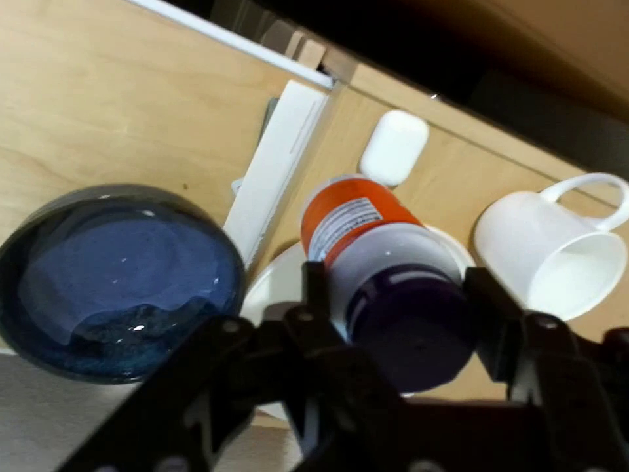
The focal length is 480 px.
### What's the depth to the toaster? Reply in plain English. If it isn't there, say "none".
none

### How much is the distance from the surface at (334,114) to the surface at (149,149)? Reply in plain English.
They're about 0.151 metres apart.

